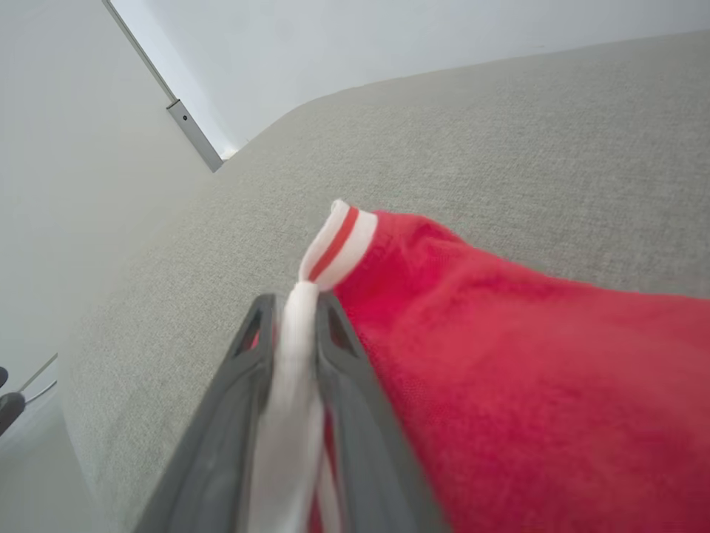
The z-distance from the camera to the spot at (x=445, y=169) is 24.2 cm.
Of the spot at (x=546, y=218) and the spot at (x=274, y=51), the one sitting further away is the spot at (x=274, y=51).
The camera sees the spot at (x=540, y=116) at a depth of 24.4 cm.
The distance from the camera to the spot at (x=606, y=89) minus the distance to the spot at (x=509, y=220) comes out to 5.2 cm.
Going straight from the spot at (x=629, y=67) to the spot at (x=606, y=89) covers 3.0 cm.
